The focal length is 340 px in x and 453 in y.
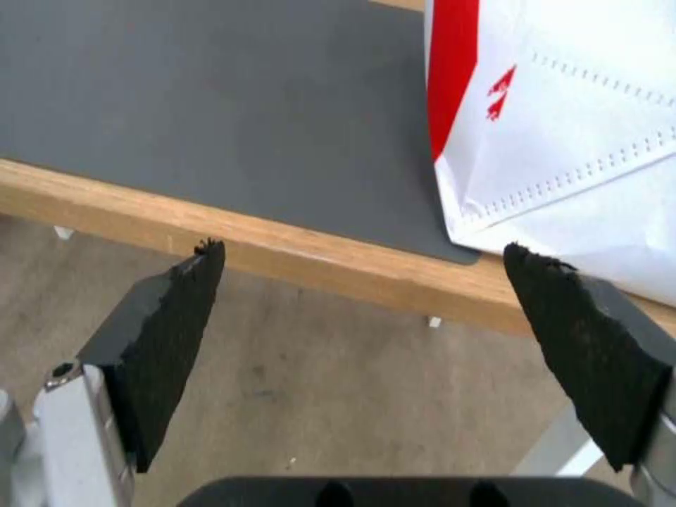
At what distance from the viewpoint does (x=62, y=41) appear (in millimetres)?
336

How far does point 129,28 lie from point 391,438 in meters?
0.939

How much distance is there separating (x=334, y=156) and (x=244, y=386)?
0.842 meters

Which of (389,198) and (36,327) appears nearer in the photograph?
(389,198)

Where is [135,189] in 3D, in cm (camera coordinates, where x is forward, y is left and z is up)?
(23.3, 13.8, 3.4)

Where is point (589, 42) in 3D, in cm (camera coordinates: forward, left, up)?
(16.8, -12.5, 7.9)

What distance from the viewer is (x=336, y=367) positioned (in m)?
1.092

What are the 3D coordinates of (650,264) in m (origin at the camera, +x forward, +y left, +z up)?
(0.225, -0.207, -0.004)

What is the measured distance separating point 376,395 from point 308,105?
0.865 m

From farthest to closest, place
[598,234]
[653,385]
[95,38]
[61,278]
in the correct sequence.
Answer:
1. [61,278]
2. [95,38]
3. [598,234]
4. [653,385]

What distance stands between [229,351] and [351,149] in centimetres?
88.5

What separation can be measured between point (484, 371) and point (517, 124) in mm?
1115

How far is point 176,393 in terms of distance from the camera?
9.1 cm

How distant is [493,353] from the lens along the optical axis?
1.219 metres

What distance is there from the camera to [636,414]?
0.254ft

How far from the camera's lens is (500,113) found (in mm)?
199

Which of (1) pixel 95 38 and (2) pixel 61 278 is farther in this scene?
(2) pixel 61 278

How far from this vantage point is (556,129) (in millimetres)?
191

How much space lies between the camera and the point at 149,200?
0.753 ft

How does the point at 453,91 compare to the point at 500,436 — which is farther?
the point at 500,436

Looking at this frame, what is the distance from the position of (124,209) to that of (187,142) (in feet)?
0.223

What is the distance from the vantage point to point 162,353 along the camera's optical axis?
0.085 meters

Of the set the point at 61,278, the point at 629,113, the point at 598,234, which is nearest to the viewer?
the point at 629,113
